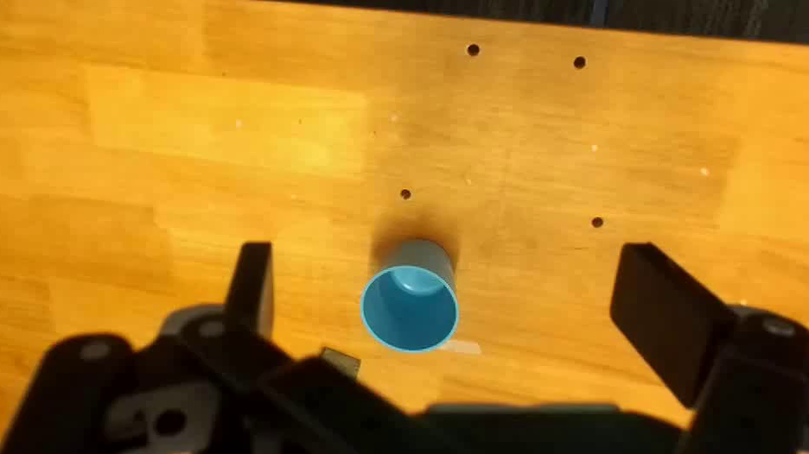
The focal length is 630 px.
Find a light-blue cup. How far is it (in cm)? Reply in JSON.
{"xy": [407, 299], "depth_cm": 58.1}
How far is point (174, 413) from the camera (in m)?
0.113
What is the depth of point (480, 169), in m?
0.532
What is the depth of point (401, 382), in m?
0.620
